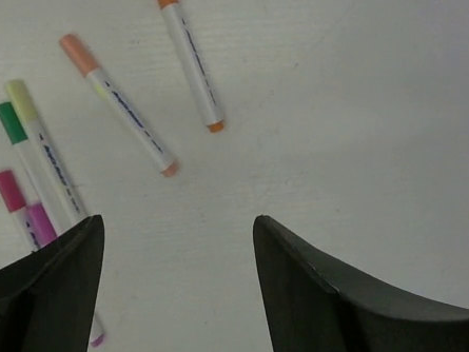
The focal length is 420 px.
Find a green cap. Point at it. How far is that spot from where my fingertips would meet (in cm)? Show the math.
Where the fingertips would meet: pixel (177, 208), depth ≈ 14.9 cm
Green cap: pixel (5, 110), depth ≈ 29.6 cm
Ahead = object depth - fingertip depth = 29.6 - 14.9 = 14.7 cm
Right of the fingertips ≈ -12.4 cm
Down from the fingertips ≈ -5.2 cm
Total distance = √(ahead² + right² + down²) = √(14.7² + (-12.4)² + (-5.2)²) = 19.9 cm
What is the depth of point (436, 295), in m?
0.322
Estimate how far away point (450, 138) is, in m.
0.300
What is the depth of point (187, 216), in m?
0.314
